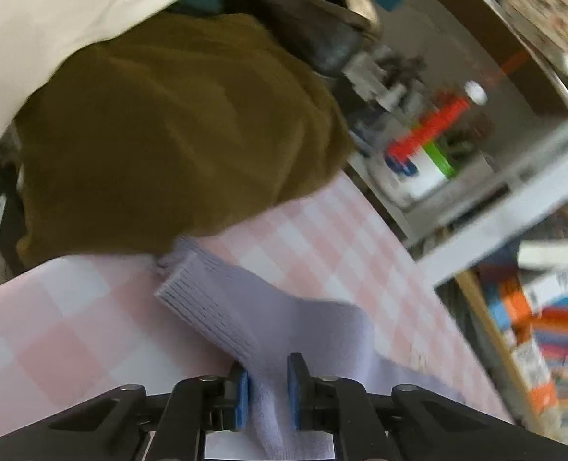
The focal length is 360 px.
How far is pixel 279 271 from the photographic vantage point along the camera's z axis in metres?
0.225

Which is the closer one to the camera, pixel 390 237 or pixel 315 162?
pixel 315 162

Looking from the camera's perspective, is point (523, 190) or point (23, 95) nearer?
point (23, 95)

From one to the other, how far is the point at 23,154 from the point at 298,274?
181 millimetres

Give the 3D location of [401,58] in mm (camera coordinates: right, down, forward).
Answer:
(195, -292, 527)

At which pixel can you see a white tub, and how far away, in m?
(416,176), 0.446 m

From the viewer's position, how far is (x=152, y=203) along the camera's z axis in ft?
0.498

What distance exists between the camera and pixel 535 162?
0.369 metres

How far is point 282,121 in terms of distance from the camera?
8.14 inches

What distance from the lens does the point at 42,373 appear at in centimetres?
9.7

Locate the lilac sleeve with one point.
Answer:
(271, 329)

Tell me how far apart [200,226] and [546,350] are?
0.572 m

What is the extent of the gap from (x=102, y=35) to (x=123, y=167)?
0.274 feet

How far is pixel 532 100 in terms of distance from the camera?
18.96 inches

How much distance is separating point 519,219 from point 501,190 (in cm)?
6.1

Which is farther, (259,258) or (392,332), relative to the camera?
(392,332)

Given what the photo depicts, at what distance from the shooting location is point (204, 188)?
0.166m

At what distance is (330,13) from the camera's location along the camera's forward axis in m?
0.254

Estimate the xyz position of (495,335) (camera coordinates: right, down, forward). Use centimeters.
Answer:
(29.8, 13.7, 42.2)

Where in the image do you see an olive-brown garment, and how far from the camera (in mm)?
[175,137], 154 mm
